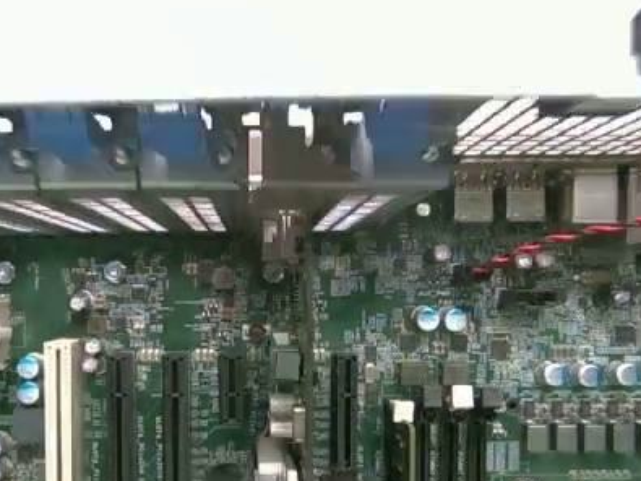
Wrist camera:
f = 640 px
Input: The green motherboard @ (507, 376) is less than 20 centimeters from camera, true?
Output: no
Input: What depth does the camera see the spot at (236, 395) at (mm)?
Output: 224 millimeters
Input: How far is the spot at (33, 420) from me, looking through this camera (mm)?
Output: 218 millimeters
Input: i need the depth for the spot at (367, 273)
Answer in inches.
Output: 9.4 inches
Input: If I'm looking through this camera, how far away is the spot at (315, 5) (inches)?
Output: 3.5 inches
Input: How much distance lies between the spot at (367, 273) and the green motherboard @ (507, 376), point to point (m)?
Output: 0.064 meters
